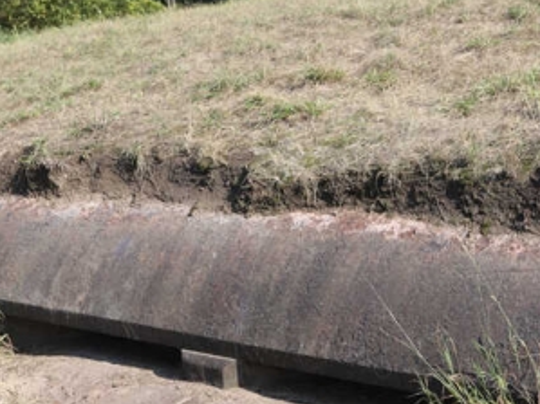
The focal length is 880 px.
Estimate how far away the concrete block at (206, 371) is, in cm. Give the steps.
Endpoints: (181, 364), (238, 375)
True span ≈ 27.2 cm
Span in pixels = sqrt((238 - 181)^2 + (375 - 364)^2) = 58 px
Depth = focal length * true span / span in pixels = 880 * 27.2 / 58 = 412.7 cm
